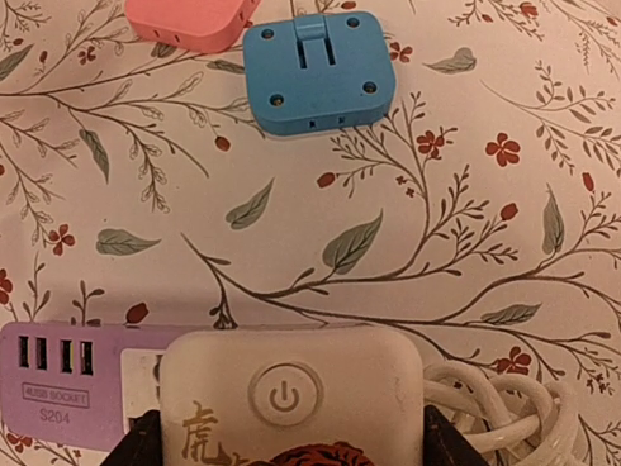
1. How far is the spot at (615, 399) from where the picture was taken?
16.1 cm.
2. Please verify whether the lens is less than 6 cm from the white plug seen at (287, 409). Yes or no?
No.
3. Depth check: which is nearer the camera, the purple power strip seen at (56, 384) or the spot at (141, 17)?
The purple power strip seen at (56, 384).
4. Need depth of the spot at (570, 79) from the camera.
19.2 cm.
5. Can you tell if the spot at (146, 56) is closer to the camera than the spot at (596, 327)? Yes or no?
No.
6. what is distance of the spot at (588, 109) to the camera
18.8 cm.
